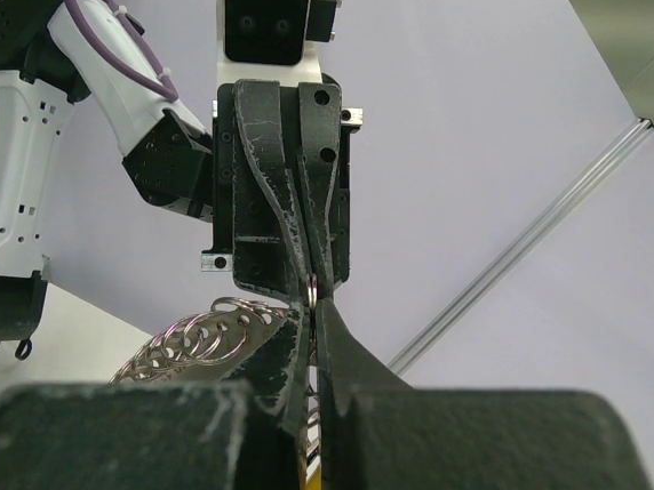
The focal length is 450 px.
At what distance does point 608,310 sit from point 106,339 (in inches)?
33.16

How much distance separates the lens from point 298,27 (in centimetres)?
22.6

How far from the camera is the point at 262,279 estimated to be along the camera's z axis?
0.196m

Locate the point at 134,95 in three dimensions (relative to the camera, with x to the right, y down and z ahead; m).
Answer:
(-0.155, -0.121, 0.356)

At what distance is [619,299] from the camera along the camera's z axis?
77.5 centimetres

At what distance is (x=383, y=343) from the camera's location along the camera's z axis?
100.7 cm

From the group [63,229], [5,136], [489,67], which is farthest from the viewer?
[489,67]

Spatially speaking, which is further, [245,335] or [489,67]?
[489,67]

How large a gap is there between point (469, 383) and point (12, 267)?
792 mm

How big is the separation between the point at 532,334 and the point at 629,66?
0.881 m

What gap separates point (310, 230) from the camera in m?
0.170

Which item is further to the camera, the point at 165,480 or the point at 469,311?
the point at 469,311

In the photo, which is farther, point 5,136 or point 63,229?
point 63,229

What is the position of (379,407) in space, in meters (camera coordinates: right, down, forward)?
(0.004, 0.012, 0.033)

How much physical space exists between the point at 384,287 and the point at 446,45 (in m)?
0.471

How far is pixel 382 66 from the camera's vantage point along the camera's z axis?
0.749 metres

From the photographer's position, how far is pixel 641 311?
2.426ft

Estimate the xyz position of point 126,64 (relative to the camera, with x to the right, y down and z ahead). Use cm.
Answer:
(-16.3, -14.7, 35.9)

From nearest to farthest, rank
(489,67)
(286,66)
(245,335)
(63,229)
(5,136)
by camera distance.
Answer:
(245,335)
(286,66)
(5,136)
(63,229)
(489,67)

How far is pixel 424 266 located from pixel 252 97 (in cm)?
78.8

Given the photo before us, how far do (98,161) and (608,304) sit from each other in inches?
35.03

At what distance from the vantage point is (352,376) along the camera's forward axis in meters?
0.083

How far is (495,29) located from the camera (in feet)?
2.546
